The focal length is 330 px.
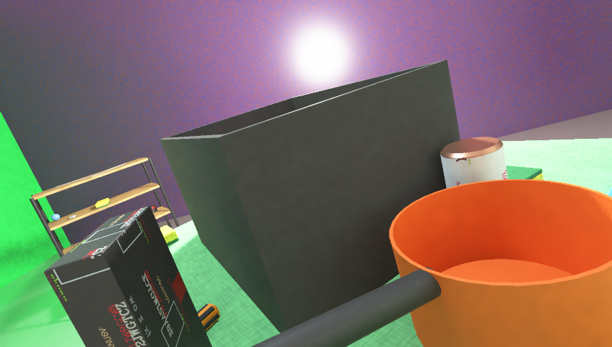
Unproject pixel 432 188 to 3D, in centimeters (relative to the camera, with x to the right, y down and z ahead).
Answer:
(15.8, 1.8, 40.8)

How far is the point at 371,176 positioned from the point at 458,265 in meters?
0.14

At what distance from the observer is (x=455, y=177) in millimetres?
374

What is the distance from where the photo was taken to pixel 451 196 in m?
0.35

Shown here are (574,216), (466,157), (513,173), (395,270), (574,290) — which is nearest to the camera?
(574,290)

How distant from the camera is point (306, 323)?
18.9 centimetres

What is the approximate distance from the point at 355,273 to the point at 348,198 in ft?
0.28

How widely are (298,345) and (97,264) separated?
0.437ft

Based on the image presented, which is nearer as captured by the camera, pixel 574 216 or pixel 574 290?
pixel 574 290

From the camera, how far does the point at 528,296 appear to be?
19.5 cm

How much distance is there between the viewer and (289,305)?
31.6cm

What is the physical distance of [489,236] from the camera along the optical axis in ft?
1.16

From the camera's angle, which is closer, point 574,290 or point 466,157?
point 574,290

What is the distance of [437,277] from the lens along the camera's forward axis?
22.4 cm

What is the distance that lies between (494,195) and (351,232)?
0.502 ft

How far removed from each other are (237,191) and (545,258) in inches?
12.24

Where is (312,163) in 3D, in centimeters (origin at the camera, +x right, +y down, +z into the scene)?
(0.6, -1.0, 31.6)

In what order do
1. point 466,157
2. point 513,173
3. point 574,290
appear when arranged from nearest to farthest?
point 574,290 → point 466,157 → point 513,173

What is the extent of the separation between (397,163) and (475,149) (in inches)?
3.36

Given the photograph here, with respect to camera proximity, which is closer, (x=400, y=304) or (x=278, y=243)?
(x=400, y=304)

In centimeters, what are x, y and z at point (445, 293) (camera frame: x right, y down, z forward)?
(9.6, 8.2, 22.4)

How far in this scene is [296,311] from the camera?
321mm

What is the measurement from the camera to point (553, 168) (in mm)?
536
